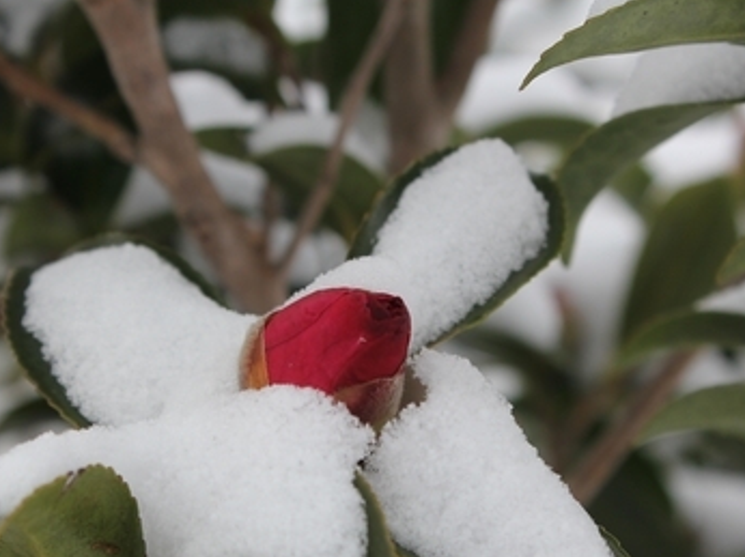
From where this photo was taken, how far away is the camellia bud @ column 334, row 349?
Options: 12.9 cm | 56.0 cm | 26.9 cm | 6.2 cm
26.9 cm
